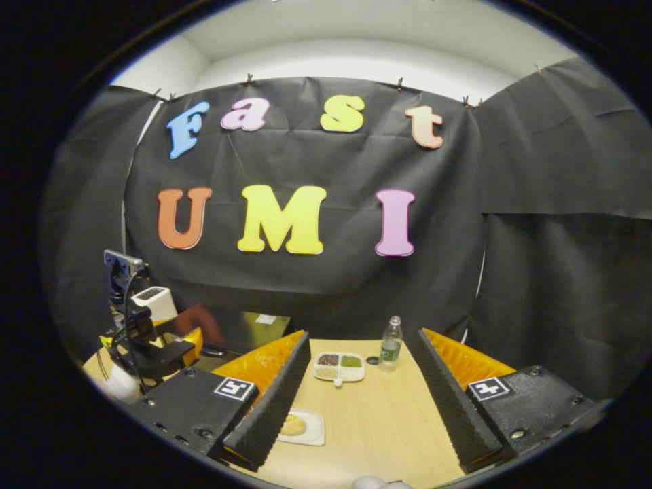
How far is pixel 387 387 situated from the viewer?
0.48 m

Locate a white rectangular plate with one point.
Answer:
[313, 428]

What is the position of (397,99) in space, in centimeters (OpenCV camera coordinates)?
(32.6, -85.5, 83.2)

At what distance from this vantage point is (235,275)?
0.86 metres

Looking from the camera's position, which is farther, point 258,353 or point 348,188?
point 348,188

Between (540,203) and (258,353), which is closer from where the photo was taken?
(258,353)

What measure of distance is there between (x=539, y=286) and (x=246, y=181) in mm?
1243

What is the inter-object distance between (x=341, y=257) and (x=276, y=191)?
406 mm

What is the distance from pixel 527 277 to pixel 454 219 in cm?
43.8

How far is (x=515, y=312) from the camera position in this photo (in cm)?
56.0

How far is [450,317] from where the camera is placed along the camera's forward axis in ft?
2.82

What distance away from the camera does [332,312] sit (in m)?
0.87

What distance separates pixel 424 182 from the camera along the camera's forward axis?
81.6 cm

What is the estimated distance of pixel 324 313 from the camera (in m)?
0.87

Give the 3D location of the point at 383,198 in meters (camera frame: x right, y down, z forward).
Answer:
(0.230, -0.214, 0.845)

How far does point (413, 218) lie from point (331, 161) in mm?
436

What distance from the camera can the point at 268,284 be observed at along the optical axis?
0.87 m
